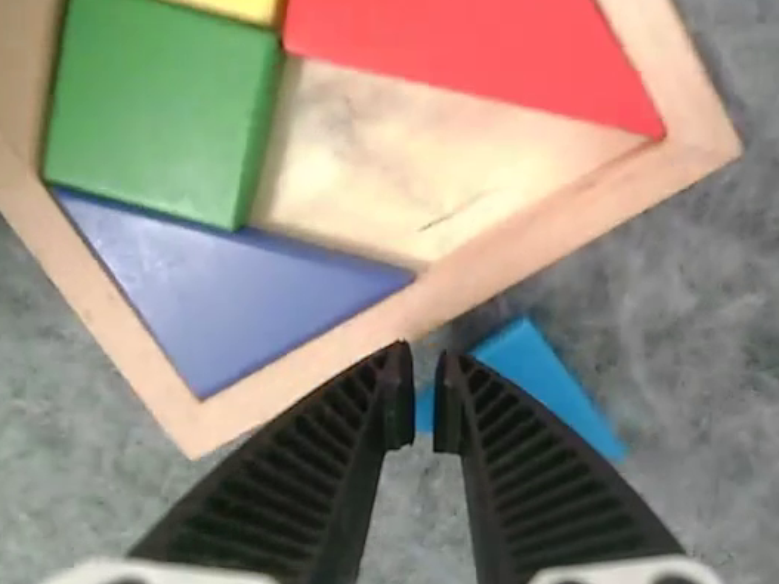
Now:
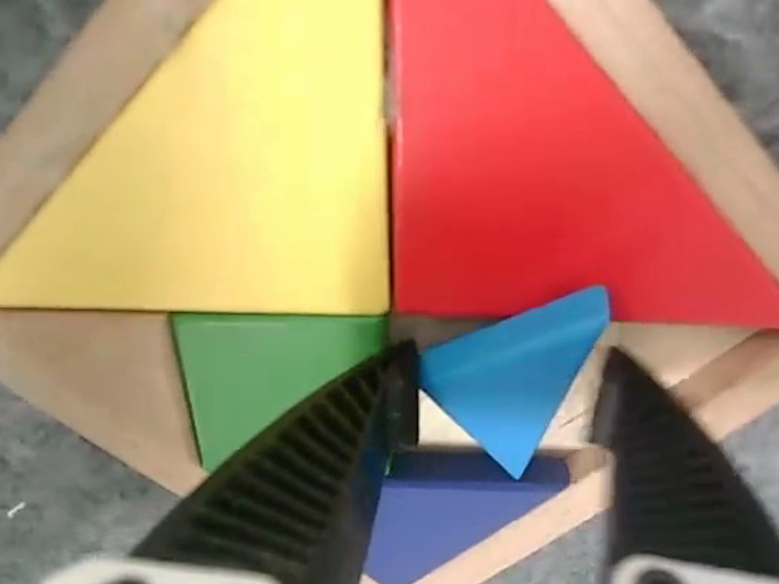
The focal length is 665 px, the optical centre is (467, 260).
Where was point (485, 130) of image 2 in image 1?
out of view
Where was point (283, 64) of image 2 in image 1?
out of view
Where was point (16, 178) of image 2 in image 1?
out of view
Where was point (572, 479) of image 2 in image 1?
[410, 284]
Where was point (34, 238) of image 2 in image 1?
out of view
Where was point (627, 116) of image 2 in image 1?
out of view
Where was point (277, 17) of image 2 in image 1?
out of view
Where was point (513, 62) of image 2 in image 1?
out of view
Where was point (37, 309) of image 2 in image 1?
out of view
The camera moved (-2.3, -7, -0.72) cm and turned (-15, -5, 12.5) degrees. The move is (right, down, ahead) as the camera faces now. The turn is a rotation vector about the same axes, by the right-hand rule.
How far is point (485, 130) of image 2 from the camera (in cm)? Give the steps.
In image 1: out of view, so can't triangulate
Depth by eye ≈ 9.7 cm
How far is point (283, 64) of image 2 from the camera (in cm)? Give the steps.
In image 1: out of view, so can't triangulate
Depth by eye ≈ 9.2 cm
